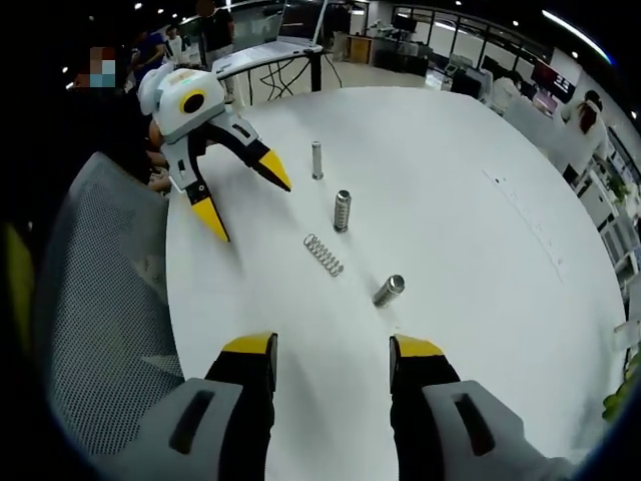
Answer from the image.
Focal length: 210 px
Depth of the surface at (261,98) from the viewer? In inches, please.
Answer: ~85.6 inches
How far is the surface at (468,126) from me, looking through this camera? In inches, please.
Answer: ~17.6 inches
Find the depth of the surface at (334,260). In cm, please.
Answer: ~22.7 centimetres
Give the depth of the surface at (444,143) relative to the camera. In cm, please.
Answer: ~37.2 centimetres
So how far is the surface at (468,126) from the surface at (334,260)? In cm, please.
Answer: ~57.9 centimetres
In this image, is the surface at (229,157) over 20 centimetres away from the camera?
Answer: yes
